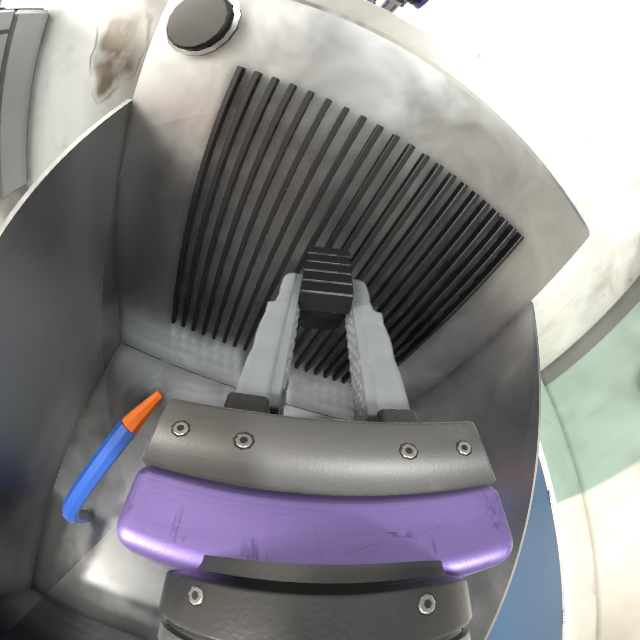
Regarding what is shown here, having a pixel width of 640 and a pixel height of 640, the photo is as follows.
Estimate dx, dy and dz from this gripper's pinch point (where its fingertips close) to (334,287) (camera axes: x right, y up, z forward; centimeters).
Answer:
(0.4, -0.3, -3.6)

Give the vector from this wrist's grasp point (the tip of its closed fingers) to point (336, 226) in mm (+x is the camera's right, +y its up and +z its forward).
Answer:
(9, 48, 24)

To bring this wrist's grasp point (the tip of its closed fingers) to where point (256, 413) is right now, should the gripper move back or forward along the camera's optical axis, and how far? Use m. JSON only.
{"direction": "back", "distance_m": 0.105}

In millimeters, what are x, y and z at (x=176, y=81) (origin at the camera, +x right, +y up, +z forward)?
(-95, 158, 118)

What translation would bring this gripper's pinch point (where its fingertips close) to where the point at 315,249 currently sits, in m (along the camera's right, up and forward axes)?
(-0.005, 0.022, -0.011)

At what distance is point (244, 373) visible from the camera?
3.42 inches

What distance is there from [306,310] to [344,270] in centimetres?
2.9

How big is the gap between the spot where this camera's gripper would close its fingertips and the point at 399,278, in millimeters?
86

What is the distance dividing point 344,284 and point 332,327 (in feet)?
0.21

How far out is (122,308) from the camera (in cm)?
26.2

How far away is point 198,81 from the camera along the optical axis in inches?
4.73

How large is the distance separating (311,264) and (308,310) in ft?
0.08

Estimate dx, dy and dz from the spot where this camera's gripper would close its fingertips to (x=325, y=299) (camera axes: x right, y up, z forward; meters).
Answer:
(0.000, -0.009, -0.037)

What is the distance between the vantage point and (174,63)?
108 mm

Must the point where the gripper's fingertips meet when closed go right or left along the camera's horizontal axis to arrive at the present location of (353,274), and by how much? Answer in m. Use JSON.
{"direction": "right", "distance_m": 0.025}

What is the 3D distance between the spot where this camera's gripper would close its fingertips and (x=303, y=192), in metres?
0.07

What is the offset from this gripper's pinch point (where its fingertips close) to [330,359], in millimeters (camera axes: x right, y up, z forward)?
(9, -61, 131)

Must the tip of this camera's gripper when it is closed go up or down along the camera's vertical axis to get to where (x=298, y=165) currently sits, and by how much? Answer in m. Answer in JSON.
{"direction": "up", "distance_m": 0.083}

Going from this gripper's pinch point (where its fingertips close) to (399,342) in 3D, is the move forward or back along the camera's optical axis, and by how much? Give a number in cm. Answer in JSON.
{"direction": "forward", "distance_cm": 10.8}

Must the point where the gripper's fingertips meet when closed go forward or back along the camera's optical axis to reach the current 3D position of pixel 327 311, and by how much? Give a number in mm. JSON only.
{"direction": "back", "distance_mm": 32}
